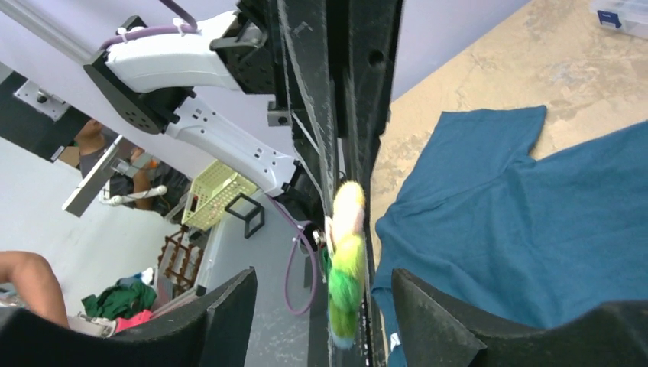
[request] Depth estimate for the spot at pixel (517, 92), please.
[reply] about 51.1cm
[request] Between the spot at pixel (542, 198) and the spot at pixel (215, 67), how far is it?
[reply] about 38.9cm
[request] does the spot at pixel (542, 198) sit closer to the lens than the spot at pixel (556, 318) does
[reply] no
[request] farther from camera: the spot at pixel (58, 235) than the spot at pixel (20, 31)?
[reply] yes
